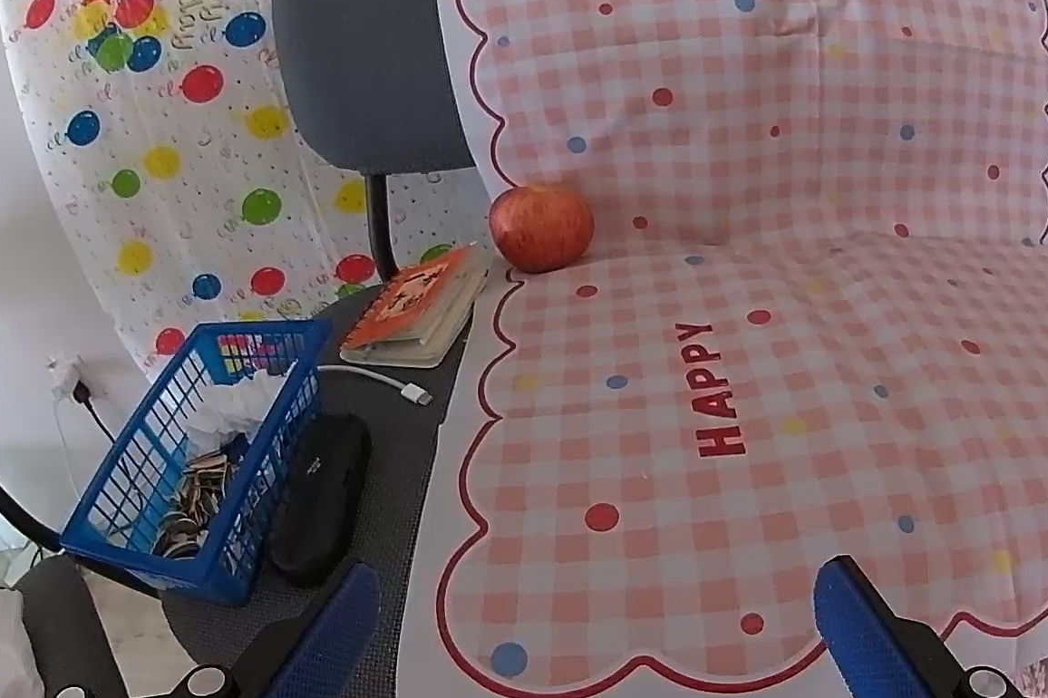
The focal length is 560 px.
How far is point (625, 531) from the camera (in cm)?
24.5
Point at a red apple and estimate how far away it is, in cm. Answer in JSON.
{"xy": [540, 227], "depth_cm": 39.8}
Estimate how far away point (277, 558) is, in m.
0.225
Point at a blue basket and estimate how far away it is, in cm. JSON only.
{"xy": [127, 498], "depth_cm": 21.7}
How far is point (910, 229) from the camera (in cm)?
44.0
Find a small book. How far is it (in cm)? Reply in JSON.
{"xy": [419, 314], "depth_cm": 34.4}
